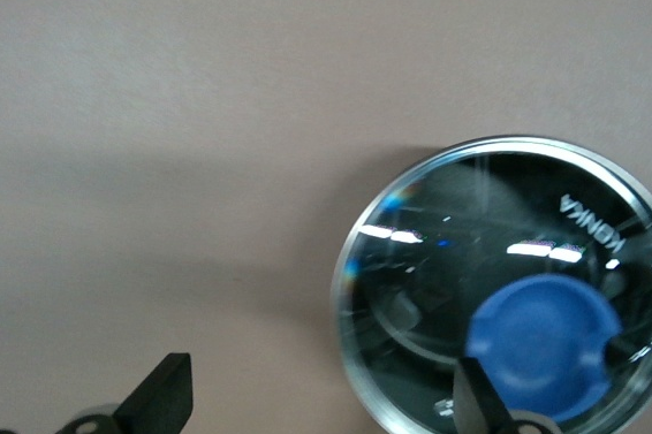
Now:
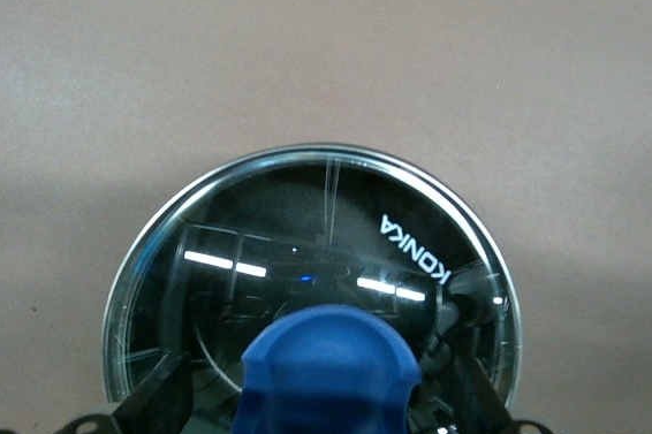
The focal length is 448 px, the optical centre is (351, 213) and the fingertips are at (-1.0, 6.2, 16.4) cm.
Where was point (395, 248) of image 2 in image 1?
[572, 223]
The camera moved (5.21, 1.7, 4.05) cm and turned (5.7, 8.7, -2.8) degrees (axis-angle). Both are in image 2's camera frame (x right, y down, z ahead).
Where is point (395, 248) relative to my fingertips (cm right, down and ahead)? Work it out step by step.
Match in image 1: (572, 223)
Lens distortion: small
Corrected for the turn = (572, 223) rotated by (-5.7, -8.7, 2.8) degrees = (492, 275)
Parallax in x = 492 - 395 = 97 px
Pixels from centre = 492 - 351 = 141 px
Depth = (focal length · move right - pixels from centre · move ahead) / parallax = (448 · 5.21 - 141 · 4.05) / 97 = (2334.08 - 571.05) / 97 = 1763.03 / 97 = 18.2 cm
Right of the camera = (x - centre x) · depth / focal length = (395 - 351) · 18.2 / 448 = 1.8 cm
Down from the camera = (y - centre y) · depth / focal length = (248 - 213) · 18.2 / 448 = 1.4 cm
From the fingertips = (right, down, depth) - fingertips = (1.8, 1.4, 18.2) - (-1.0, 6.2, 16.4) = (2.8, -4.8, 1.8) cm
Between the fingers? no
